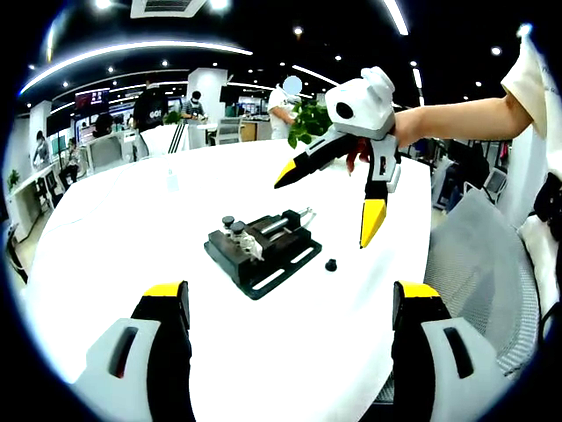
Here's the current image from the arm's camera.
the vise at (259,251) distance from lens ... 23 centimeters
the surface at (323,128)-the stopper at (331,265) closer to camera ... the stopper at (331,265)
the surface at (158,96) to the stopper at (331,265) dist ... 266 centimeters
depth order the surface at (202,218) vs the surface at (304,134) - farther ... the surface at (304,134)
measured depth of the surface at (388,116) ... 17 centimeters
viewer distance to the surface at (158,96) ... 164 centimeters
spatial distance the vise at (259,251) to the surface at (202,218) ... 19 centimeters
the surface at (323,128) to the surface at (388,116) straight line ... 61 centimeters
